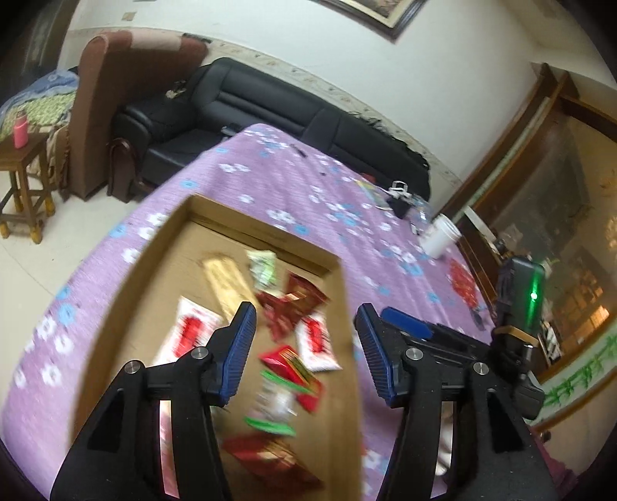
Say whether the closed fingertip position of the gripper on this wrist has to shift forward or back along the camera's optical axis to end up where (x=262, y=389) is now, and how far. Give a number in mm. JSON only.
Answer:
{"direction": "forward", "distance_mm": 42}

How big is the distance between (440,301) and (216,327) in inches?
18.59

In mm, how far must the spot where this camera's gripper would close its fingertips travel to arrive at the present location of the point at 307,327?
106

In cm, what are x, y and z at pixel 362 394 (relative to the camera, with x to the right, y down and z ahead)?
(6.2, 15.5, 22.1)

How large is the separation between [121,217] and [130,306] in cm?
124.4

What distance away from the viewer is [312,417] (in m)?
0.176

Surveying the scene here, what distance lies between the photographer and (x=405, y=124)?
58.60 inches

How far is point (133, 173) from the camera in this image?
3.104 feet

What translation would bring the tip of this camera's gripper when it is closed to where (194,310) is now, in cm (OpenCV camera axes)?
(-9.2, 1.3, 4.7)

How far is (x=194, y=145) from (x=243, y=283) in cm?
113.0

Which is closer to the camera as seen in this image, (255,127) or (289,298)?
(289,298)

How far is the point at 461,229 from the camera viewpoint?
55.58 inches

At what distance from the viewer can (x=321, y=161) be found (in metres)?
0.640

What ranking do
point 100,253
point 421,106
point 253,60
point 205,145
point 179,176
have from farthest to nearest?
point 421,106 → point 253,60 → point 205,145 → point 179,176 → point 100,253

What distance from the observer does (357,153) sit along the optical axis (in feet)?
4.751

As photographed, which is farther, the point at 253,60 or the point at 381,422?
the point at 253,60

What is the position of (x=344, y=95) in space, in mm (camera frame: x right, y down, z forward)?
(272, -1103, 1393)

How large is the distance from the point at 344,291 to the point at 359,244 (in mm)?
177

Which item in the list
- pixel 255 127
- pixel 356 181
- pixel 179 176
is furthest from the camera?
pixel 356 181

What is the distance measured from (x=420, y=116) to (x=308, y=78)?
871 millimetres

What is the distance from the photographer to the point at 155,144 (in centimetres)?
88.9

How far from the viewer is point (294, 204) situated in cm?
40.1

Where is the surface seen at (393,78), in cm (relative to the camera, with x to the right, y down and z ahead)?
(62.6, -124.0, 126.9)

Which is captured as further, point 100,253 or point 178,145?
point 178,145

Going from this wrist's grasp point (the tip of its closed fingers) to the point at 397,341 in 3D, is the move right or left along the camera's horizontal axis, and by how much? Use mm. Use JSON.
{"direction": "right", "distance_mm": 37}

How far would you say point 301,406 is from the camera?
179 millimetres

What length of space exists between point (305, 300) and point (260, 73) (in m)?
1.565
